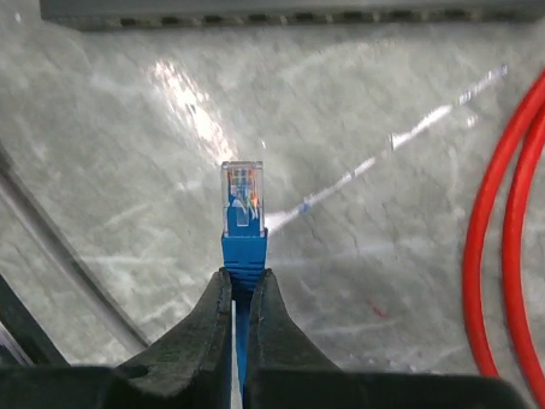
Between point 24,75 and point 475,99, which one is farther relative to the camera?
point 24,75

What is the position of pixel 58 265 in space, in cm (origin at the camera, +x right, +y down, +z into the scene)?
(-9.2, 2.6, 19.9)

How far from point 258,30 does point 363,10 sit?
42 mm

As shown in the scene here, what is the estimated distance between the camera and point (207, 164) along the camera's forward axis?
18.1 centimetres

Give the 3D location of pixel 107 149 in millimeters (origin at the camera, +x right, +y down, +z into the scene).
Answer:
(-65, -22, 187)

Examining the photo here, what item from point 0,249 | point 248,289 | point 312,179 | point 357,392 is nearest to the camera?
point 357,392

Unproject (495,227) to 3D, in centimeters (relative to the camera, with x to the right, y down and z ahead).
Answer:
(7.8, 0.8, 16.7)

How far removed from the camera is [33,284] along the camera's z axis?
0.204 m

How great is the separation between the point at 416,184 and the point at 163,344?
113 millimetres

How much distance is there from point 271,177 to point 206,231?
0.034 meters

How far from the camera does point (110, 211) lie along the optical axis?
0.192 metres

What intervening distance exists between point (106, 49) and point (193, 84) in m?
0.037

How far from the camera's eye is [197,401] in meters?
0.057

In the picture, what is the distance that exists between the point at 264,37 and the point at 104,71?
6.3 centimetres

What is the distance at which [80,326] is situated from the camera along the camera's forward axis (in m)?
0.204

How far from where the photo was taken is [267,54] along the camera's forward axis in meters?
0.170

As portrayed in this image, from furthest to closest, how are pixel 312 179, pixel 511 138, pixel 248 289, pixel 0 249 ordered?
pixel 0 249 → pixel 312 179 → pixel 511 138 → pixel 248 289

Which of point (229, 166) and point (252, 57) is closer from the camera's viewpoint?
point (229, 166)

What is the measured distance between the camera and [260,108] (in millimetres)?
174

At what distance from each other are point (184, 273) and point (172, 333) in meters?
0.099

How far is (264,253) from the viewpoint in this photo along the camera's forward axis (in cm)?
13.8

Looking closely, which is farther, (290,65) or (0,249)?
(0,249)

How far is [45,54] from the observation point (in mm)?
185
